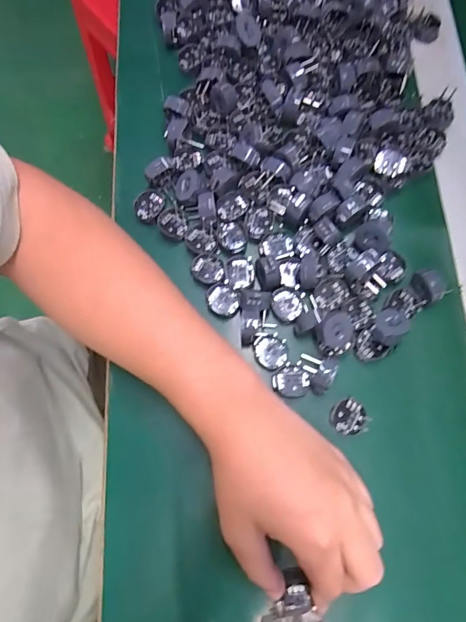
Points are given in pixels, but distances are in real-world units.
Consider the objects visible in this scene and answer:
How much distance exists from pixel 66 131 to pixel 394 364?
4.011 ft

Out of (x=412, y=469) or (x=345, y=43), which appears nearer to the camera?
(x=412, y=469)

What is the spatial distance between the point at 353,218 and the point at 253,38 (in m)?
0.211

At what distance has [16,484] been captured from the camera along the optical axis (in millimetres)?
307

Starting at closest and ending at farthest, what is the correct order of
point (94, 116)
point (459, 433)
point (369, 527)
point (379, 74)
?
point (369, 527)
point (459, 433)
point (379, 74)
point (94, 116)

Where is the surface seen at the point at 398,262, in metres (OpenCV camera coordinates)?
(0.137, -0.040, 0.345)

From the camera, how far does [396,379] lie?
13.39 inches

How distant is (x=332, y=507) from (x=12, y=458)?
22.5 cm

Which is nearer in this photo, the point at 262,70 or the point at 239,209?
the point at 239,209

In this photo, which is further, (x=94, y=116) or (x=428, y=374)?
(x=94, y=116)

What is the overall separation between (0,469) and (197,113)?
0.341m

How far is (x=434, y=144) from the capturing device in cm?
37.6

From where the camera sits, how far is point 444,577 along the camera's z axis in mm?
303

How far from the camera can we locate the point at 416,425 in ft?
1.093

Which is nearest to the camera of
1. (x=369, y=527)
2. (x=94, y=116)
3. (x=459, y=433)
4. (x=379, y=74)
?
(x=369, y=527)

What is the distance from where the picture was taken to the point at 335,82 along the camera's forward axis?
395 millimetres

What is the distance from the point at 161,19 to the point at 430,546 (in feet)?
1.737

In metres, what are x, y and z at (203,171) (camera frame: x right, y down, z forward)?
(-0.027, -0.128, 0.382)

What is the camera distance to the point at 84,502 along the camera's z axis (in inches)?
15.19

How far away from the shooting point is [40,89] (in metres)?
1.162

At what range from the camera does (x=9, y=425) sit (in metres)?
0.296

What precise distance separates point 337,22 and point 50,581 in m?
0.563

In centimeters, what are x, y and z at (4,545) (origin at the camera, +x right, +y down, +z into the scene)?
(-16.3, 16.8, 29.8)
